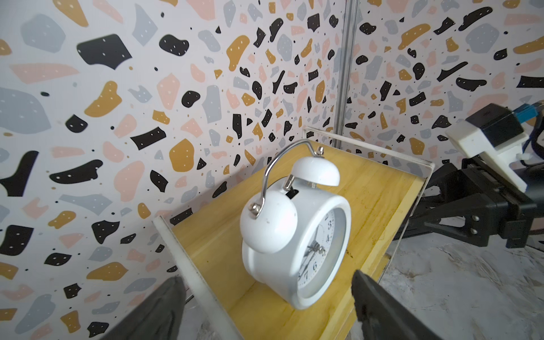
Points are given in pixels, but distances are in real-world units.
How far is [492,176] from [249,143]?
43.0 cm

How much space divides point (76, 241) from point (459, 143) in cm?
54.1

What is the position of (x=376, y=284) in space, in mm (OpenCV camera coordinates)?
(46, 43, 82)

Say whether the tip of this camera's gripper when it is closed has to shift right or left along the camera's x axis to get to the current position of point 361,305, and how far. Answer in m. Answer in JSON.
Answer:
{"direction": "right", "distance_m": 0.041}

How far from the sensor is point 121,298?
0.40m

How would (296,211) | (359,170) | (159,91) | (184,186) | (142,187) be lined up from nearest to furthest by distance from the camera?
(296,211) < (359,170) < (159,91) < (142,187) < (184,186)

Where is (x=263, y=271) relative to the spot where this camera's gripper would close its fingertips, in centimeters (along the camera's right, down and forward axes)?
(-0.4, 0.9, 3.2)

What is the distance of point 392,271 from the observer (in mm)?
491

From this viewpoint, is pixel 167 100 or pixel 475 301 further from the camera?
pixel 475 301

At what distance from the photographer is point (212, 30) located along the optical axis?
0.34m

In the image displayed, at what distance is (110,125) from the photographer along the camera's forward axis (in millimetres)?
290

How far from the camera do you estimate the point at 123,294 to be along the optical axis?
40.2cm

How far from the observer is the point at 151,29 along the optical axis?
0.28 m

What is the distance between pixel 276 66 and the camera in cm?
47.2

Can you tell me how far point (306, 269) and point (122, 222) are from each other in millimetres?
361

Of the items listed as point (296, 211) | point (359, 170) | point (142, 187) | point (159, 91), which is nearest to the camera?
point (296, 211)

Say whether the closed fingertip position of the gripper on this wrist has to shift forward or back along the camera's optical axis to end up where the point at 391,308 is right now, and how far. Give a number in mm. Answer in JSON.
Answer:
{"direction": "back", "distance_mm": 27}

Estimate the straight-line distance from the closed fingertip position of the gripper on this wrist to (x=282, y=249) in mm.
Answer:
22

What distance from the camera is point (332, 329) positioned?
143mm

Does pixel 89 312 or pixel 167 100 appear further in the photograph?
pixel 89 312

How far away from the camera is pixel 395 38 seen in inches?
21.66

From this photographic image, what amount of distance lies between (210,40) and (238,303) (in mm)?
389

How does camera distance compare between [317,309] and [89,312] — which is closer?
[317,309]

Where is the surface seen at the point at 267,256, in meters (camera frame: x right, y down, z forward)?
(-0.001, 0.047, 0.121)

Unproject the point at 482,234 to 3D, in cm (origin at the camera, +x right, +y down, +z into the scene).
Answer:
(24.9, 6.3, 22.1)

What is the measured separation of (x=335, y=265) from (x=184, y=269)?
129 millimetres

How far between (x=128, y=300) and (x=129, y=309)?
30 millimetres
